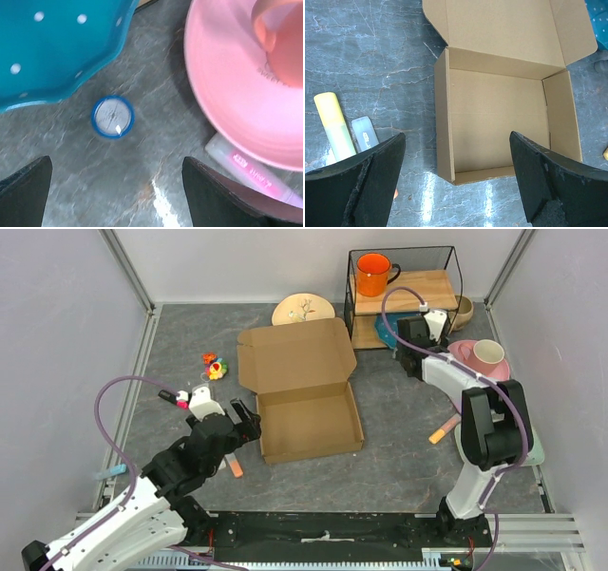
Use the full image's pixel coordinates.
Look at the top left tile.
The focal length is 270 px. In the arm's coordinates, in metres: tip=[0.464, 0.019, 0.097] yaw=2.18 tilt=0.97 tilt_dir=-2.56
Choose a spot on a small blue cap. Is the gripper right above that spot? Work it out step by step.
Small blue cap: at (113, 116)
Spot straight below the gripper: (113, 160)
Offset right in the picture ≈ -0.001 m
Offset up in the picture ≈ 0.029 m
Picture right, in the arm's axes = (cos(yaw), sin(yaw)) = (cos(2.18), sin(2.18)) = (-0.572, 0.820)
Picture up, in the arm's axes = (-sin(yaw), cos(yaw)) = (-0.820, -0.572)
Move = offset right × picture right + offset up × picture up = -0.001 × (-0.572, 0.820) + 0.029 × (-0.820, -0.572) = (-0.023, -0.017) m
New position = tip + move = (0.464, 0.019) + (-0.023, -0.017) = (0.441, 0.002) m
Distance to move = √((-0.023)² + (-0.017)²) = 0.029 m
Lined up (within 0.02 m)? 0.029 ≥ 0.02, so no
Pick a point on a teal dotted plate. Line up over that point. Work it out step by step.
Teal dotted plate: at (19, 29)
Spot straight below the gripper: (113, 160)
Offset right in the picture ≈ -0.073 m
Offset up in the picture ≈ 0.101 m
Picture right, in the arm's axes = (cos(yaw), sin(yaw)) = (cos(2.18), sin(2.18)) = (-0.572, 0.820)
Picture up, in the arm's axes = (-sin(yaw), cos(yaw)) = (-0.820, -0.572)
Move = offset right × picture right + offset up × picture up = -0.073 × (-0.572, 0.820) + 0.101 × (-0.820, -0.572) = (-0.041, -0.118) m
New position = tip + move = (0.464, 0.019) + (-0.041, -0.118) = (0.423, -0.099) m
Distance to move = √((-0.041)² + (-0.118)²) = 0.125 m
Lined up before moving (within 0.02 m)? 0.125 ≥ 0.02, so no
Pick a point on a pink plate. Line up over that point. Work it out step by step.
Pink plate: at (230, 97)
Spot straight below the gripper: (113, 160)
Offset right in the picture ≈ 0.100 m
Offset up in the picture ≈ 0.052 m
Picture right, in the arm's axes = (cos(yaw), sin(yaw)) = (cos(2.18), sin(2.18)) = (-0.572, 0.820)
Picture up, in the arm's axes = (-sin(yaw), cos(yaw)) = (-0.820, -0.572)
Move = offset right × picture right + offset up × picture up = 0.100 × (-0.572, 0.820) + 0.052 × (-0.820, -0.572) = (-0.100, 0.052) m
New position = tip + move = (0.464, 0.019) + (-0.100, 0.052) = (0.364, 0.071) m
Distance to move = √((-0.100)² + 0.052²) = 0.113 m
Lined up before moving (within 0.02 m)? 0.113 ≥ 0.02, so no
